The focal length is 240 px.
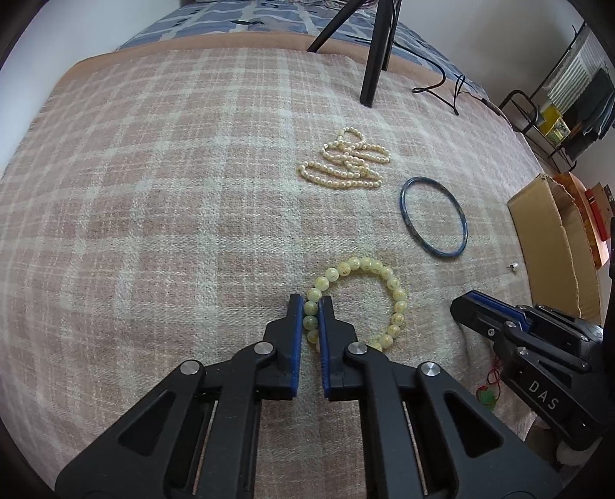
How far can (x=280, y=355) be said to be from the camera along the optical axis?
0.250ft

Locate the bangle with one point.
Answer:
(434, 218)

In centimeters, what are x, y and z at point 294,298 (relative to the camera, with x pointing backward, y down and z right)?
(-11.4, 2.8, -0.7)

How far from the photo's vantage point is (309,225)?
5.48 inches

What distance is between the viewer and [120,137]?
0.136 metres

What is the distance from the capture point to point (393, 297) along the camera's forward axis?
0.132 m

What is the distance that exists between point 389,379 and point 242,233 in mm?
103

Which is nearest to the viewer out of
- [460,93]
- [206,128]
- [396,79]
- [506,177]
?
[206,128]

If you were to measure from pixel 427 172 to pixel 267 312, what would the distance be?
0.174 meters

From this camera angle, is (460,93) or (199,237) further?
(460,93)

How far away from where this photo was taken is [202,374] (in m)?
0.062

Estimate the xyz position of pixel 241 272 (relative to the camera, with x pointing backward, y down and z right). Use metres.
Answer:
(-0.120, 0.016, -0.035)

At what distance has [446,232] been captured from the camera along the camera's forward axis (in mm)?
162

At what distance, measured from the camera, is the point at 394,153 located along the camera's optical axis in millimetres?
185

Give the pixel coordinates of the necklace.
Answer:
(349, 159)

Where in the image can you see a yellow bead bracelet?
(384, 273)

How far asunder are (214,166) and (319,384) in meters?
0.145

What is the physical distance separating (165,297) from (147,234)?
4.0 cm

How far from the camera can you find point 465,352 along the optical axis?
12.5 centimetres

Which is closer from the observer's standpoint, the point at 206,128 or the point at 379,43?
the point at 206,128
